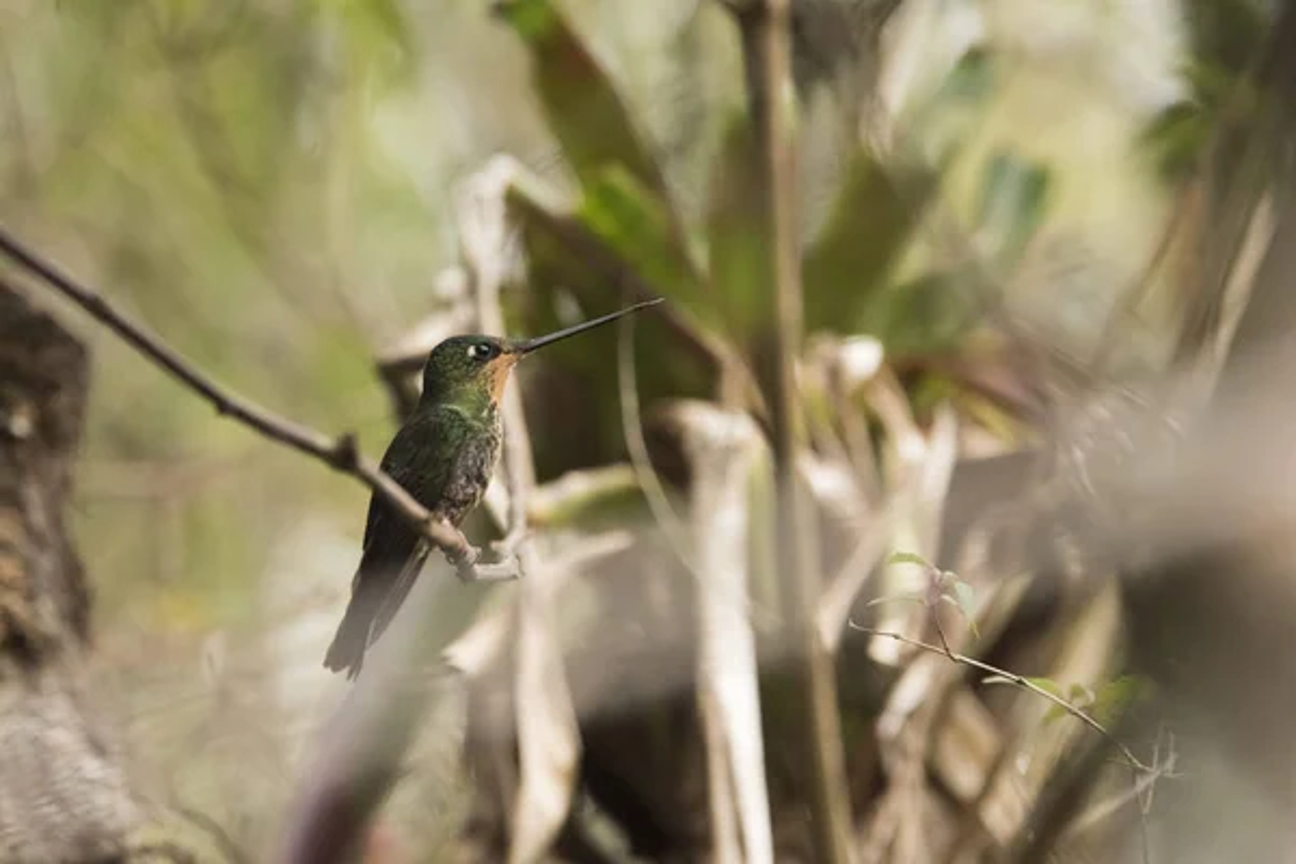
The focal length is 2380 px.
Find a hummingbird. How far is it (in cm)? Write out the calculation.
Position in the image: (437, 471)
Opposite edges: (329, 666), (640, 303)
Apparent size = sqrt((640 - 329)**2 + (666 - 303)**2) = 478 px
True size ~ 10.5 cm
Distance = focal length * true size / apparent size = 2380 * 10.5 / 478 = 52.3 cm
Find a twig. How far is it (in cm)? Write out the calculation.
Position in the image: (1018, 683)
Opposite edges: (849, 623), (1156, 770)
Apparent size = sqrt((1156 - 849)**2 + (770 - 623)**2) = 340 px
True size ~ 7.3 cm
Distance = focal length * true size / apparent size = 2380 * 7.3 / 340 = 51.1 cm
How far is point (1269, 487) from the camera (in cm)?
51.1
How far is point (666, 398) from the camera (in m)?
0.77
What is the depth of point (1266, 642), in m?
0.51
